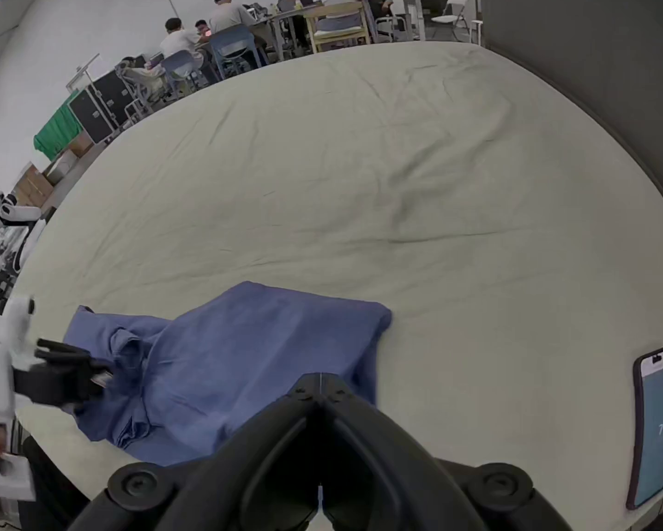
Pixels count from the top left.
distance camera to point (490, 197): 10.8 inches
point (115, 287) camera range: 12.9 inches
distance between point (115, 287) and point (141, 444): 10.2 inches
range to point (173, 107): 38.7 inches
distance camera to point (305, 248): 11.3 inches
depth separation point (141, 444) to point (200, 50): 81.7 inches
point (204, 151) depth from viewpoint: 20.0 inches
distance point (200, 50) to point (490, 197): 146.3 inches
